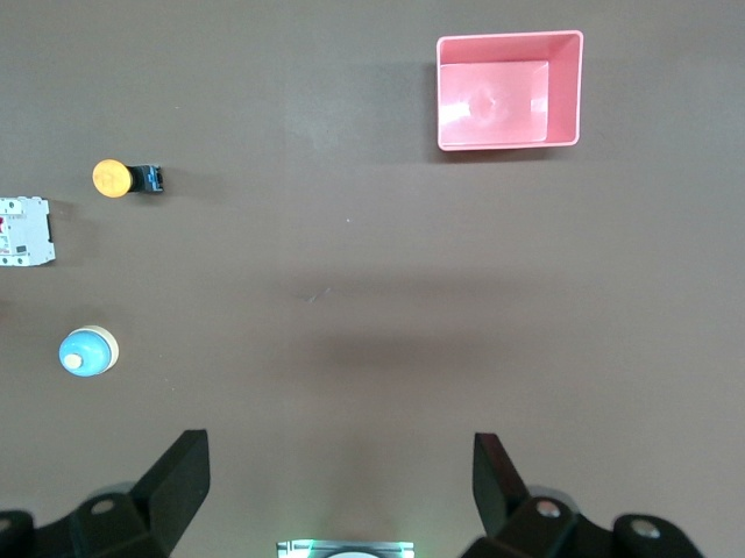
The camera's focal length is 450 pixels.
### If the gripper moves 17cm in the direction it points, is it still short of the yellow button, or not? (yes/no)
Yes.

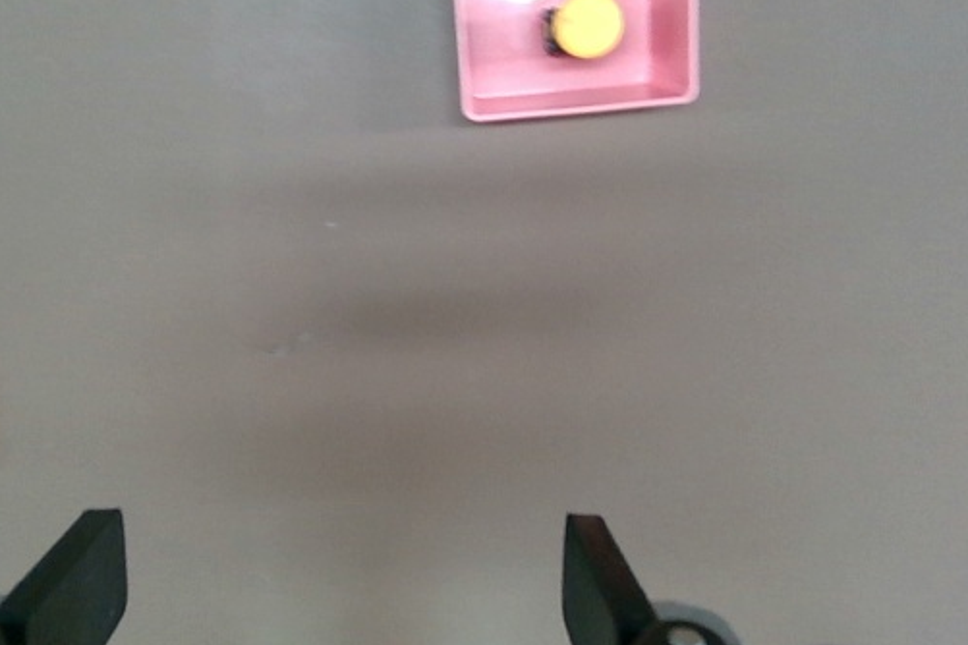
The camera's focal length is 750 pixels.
### If the gripper moves 60cm in the direction it points, is it still short of the yellow button, or not? (yes/no)
No.

